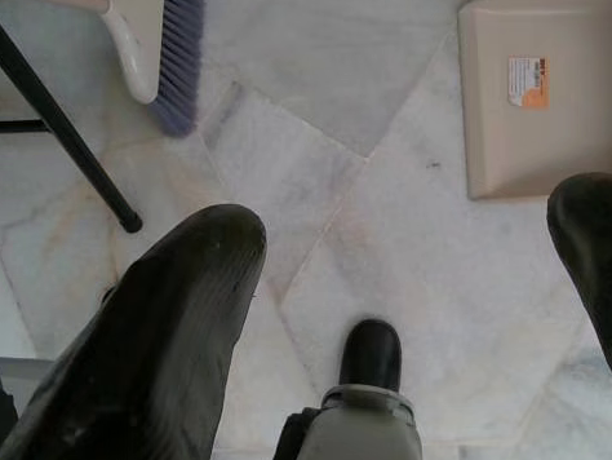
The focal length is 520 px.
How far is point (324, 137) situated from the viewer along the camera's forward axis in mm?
684

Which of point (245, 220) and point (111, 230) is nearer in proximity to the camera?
point (245, 220)

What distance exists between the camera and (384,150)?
0.671 meters

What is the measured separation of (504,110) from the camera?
631 mm

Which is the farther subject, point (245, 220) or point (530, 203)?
point (530, 203)

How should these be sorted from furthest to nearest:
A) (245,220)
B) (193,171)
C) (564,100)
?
(193,171)
(564,100)
(245,220)

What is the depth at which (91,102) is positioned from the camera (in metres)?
0.729

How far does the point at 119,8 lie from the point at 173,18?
0.309ft

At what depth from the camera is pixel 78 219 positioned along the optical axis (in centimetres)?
72.9

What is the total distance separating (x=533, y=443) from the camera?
640 millimetres

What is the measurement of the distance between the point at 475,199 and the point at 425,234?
7.7cm

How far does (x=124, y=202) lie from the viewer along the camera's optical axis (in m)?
0.672

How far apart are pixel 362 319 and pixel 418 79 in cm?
31.7

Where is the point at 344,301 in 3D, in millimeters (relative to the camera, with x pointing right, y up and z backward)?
(50, -91, -678)

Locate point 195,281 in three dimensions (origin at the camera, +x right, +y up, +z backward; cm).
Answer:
(-1.5, -0.7, -7.5)

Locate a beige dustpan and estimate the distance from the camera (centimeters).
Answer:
[576, 76], 60.9 centimeters

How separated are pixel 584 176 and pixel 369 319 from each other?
593 mm

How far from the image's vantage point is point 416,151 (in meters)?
0.663
